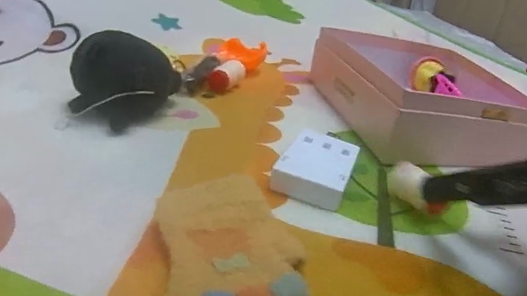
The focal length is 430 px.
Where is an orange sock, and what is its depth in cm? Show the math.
Location: (227, 252)
Endpoints: (166, 255), (302, 244)
Span in the image = sqrt((302 - 166)^2 + (255 - 244)^2) = 136 px
Actual span: about 6.8 cm
Depth = focal length * actual span / span in the image = 430 * 6.8 / 136 = 21.5 cm
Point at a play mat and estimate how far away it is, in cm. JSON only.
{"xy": [8, 177], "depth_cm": 24.7}
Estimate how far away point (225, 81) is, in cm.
40.4
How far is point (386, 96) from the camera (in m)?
0.334
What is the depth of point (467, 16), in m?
1.375
